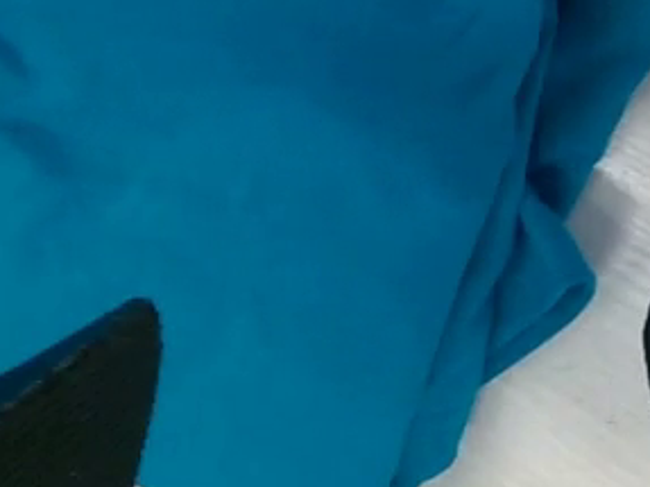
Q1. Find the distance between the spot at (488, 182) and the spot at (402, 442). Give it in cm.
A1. 7.5 centimetres

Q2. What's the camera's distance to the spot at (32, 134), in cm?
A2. 22.7 centimetres

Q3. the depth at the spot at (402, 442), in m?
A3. 0.224 metres

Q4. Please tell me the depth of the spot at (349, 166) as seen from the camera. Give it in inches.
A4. 7.6 inches

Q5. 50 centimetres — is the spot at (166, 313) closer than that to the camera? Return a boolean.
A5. true

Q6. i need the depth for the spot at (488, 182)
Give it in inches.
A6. 7.3 inches

